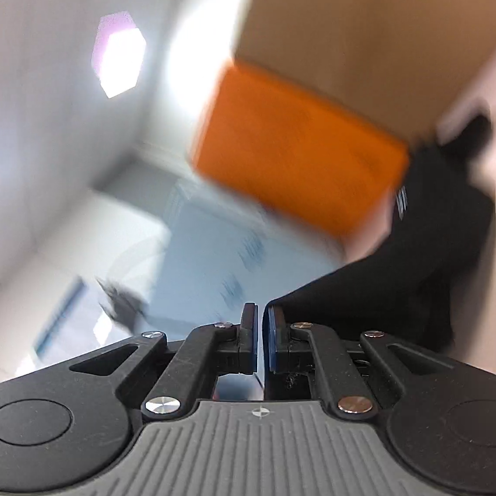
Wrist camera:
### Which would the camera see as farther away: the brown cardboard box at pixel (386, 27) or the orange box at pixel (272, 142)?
orange box

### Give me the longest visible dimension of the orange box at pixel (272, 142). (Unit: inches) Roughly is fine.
11

